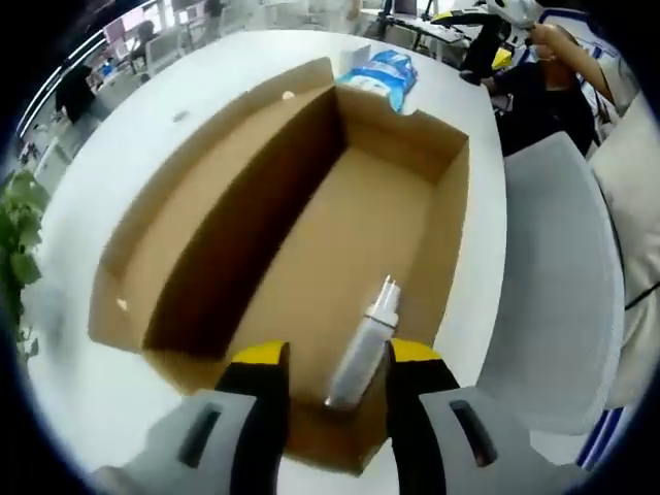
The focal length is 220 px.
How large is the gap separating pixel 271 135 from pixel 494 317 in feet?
0.960

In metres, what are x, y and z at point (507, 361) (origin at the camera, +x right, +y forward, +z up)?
(0.197, 0.167, -0.134)

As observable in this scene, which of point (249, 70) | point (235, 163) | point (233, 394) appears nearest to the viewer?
point (233, 394)

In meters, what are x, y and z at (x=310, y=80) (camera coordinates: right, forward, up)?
(-0.031, 0.199, 0.191)

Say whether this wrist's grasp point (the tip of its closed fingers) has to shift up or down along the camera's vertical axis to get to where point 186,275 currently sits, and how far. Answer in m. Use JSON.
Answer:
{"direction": "up", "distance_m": 0.031}

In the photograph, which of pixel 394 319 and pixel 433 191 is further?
pixel 433 191

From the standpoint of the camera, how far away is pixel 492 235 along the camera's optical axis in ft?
0.777

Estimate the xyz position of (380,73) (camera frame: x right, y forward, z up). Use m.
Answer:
(0.078, 0.306, 0.319)

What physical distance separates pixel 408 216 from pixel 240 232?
17.2 cm

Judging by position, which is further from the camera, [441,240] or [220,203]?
[441,240]

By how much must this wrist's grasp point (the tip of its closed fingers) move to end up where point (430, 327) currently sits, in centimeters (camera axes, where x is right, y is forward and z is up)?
(5.7, -1.1, 0.3)

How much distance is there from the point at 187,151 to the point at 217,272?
18.0 cm

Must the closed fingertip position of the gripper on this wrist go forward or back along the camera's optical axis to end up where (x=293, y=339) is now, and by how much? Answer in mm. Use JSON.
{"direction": "forward", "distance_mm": 50}

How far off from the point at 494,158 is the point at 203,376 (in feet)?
1.640

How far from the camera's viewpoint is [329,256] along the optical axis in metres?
0.206

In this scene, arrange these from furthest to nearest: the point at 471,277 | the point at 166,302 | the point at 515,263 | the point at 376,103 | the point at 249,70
1. the point at 249,70
2. the point at 515,263
3. the point at 471,277
4. the point at 376,103
5. the point at 166,302

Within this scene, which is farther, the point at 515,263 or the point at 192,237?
the point at 515,263

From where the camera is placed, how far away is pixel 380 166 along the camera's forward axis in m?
0.254

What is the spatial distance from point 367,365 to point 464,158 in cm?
20.0

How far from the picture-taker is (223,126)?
0.781ft

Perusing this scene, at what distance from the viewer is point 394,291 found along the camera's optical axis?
0.176 metres

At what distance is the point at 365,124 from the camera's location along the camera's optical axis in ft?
0.717

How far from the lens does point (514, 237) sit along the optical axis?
10.16 inches

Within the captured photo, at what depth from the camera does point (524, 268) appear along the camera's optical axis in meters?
0.219

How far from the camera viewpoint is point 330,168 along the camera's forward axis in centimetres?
24.6

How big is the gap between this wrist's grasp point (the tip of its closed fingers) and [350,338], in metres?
0.064

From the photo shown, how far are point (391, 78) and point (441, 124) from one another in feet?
0.742
